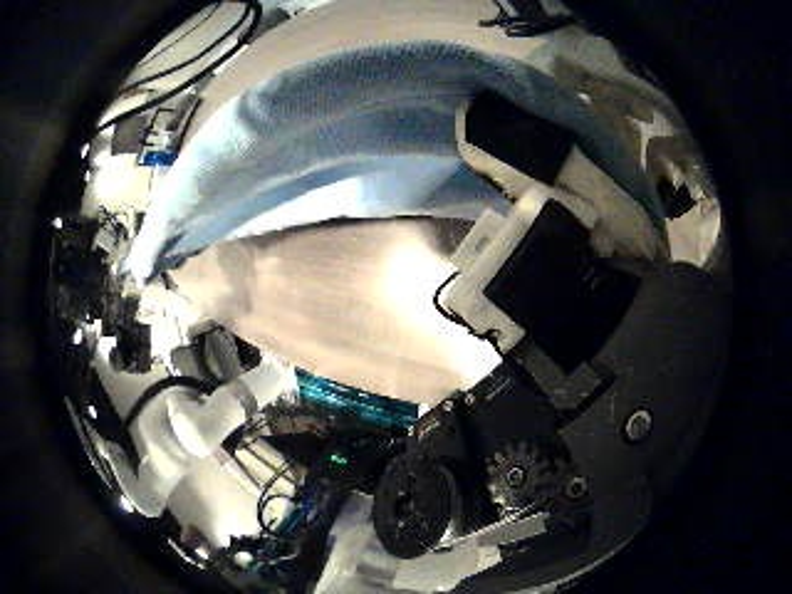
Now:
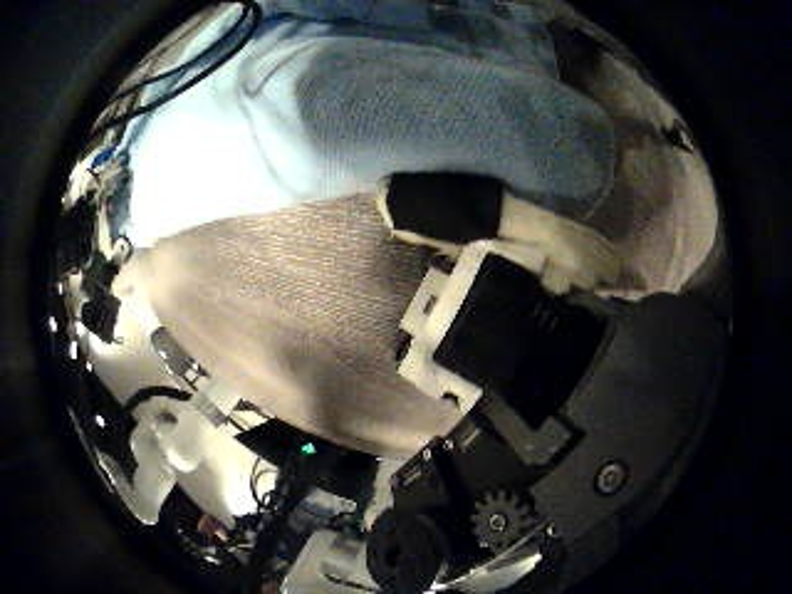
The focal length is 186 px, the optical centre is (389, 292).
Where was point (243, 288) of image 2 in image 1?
[384, 227]
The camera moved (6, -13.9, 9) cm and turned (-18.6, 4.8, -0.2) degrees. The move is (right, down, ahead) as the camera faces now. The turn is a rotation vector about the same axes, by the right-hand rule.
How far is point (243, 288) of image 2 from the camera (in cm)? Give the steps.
Match in image 1: (384, 227)
Lens distortion: too large to triangulate
Depth by eye ~ 8.8 cm
